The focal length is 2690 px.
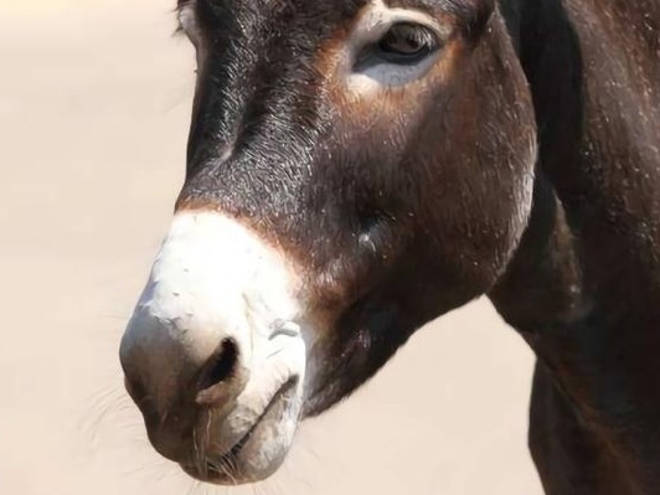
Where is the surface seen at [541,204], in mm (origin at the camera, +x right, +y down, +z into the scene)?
(280, -57, 3552)

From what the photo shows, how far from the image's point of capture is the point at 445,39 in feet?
10.7

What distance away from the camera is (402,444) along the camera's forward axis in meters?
7.18

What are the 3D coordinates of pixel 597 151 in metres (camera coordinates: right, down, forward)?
(0.35, -0.13, 3.56)

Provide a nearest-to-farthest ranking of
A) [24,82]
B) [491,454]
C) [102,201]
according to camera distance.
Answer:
1. [491,454]
2. [102,201]
3. [24,82]

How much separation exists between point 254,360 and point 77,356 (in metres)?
4.84

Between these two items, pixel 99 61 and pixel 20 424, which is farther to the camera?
pixel 99 61

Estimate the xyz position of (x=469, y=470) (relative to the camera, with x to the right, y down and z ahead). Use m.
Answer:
(0.36, 0.58, 6.97)

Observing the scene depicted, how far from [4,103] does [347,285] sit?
7.77m

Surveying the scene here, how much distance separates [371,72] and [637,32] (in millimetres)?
520

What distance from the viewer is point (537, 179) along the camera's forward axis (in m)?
3.55

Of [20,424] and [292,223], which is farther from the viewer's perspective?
[20,424]

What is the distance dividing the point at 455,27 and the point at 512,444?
395cm

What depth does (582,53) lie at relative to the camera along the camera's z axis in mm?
3517

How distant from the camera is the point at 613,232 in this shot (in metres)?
3.61

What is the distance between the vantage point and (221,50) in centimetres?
326

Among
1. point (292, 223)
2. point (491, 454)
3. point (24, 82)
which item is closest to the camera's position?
point (292, 223)

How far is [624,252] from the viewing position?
3621mm

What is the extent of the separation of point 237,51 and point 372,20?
167 millimetres

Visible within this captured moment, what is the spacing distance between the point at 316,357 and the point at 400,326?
7.4 inches

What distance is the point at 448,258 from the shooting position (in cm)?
335

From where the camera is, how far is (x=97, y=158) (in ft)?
33.1

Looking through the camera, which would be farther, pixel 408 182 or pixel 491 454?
pixel 491 454
